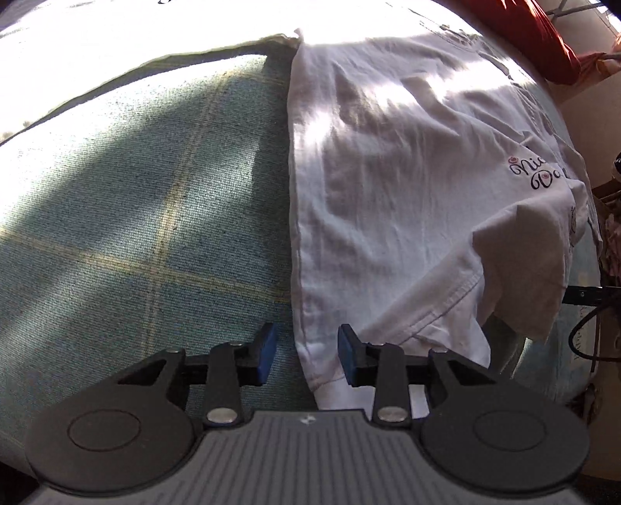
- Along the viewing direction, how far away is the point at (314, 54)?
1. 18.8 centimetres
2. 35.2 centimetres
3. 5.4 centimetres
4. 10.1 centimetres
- 1.
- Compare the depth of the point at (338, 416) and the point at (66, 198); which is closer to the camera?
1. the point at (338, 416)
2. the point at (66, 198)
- 1.
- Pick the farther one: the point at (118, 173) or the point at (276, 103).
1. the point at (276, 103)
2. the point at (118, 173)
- 1.
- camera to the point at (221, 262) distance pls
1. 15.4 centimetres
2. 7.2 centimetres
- 1.
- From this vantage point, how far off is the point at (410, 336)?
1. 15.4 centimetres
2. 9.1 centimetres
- 1.
